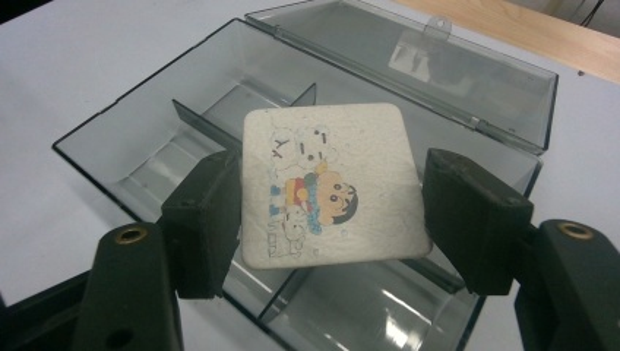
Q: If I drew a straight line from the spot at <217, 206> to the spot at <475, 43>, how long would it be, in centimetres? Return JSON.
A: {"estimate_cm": 26}
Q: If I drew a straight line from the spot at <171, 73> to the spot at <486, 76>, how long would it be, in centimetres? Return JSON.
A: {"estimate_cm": 21}
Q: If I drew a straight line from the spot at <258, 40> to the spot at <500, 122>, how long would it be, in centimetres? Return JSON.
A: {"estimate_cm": 17}
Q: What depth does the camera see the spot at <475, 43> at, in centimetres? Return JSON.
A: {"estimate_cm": 25}
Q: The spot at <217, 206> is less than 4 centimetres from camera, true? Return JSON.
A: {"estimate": false}
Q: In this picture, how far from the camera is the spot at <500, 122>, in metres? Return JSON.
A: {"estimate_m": 0.20}
